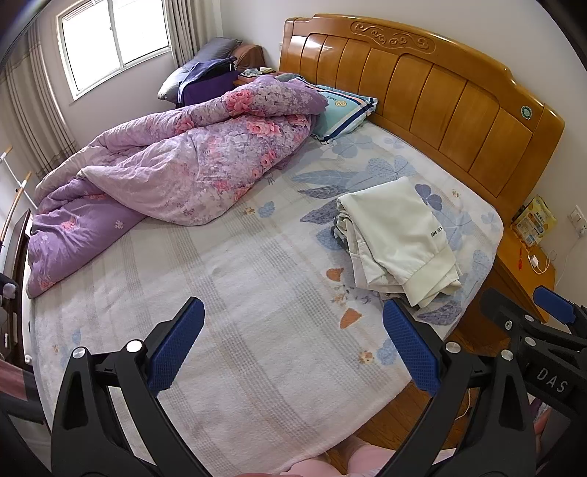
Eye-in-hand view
What's the depth to the spot at [227, 408]?
around 400 mm

How far is the spot at [235, 138] away from the spot at [262, 83]?
around 260 mm

Tell me if the spot at [485, 201] is farther away than the spot at [352, 246]. Answer yes or no.
yes

What depth would a depth sensor at the camera report for the spot at [235, 138]?
around 744 mm

Estimate the distance between the camera and the spot at [262, 83].
around 732 mm

i need the depth for the spot at [454, 168]
around 811 mm

